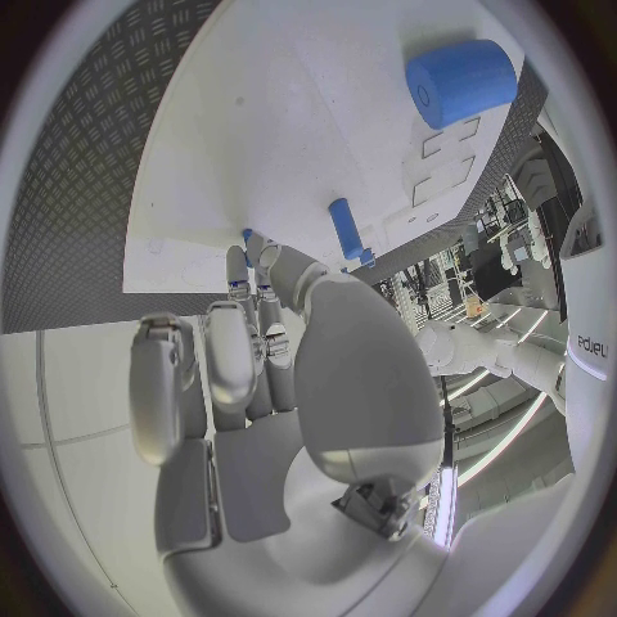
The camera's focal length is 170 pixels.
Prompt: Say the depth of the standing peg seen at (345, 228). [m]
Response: Its depth is about 0.127 metres.

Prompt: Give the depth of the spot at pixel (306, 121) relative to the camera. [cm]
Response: The depth is 6.9 centimetres.

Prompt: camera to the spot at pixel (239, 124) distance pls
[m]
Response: The spot at pixel (239, 124) sits about 0.061 metres away.

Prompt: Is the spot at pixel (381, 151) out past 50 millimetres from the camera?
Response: Yes

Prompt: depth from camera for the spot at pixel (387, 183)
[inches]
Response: It's about 5.0 inches away.

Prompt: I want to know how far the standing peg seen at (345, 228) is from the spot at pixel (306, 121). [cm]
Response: My estimate is 7.1 centimetres.

